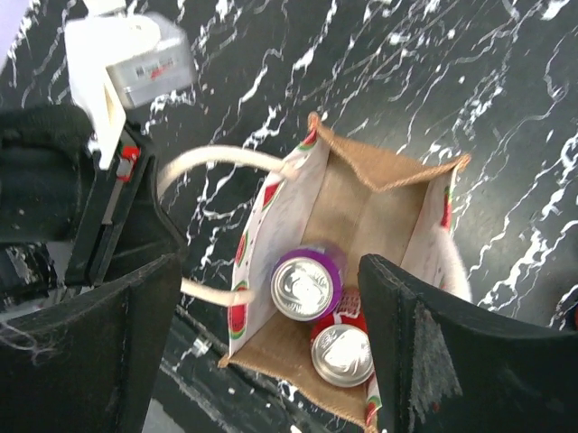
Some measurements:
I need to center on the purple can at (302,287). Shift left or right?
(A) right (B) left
A
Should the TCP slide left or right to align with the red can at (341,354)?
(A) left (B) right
B
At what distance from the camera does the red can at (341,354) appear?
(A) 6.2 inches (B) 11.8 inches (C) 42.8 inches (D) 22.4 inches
B
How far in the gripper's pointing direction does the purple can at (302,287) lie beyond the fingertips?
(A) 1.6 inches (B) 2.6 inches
B
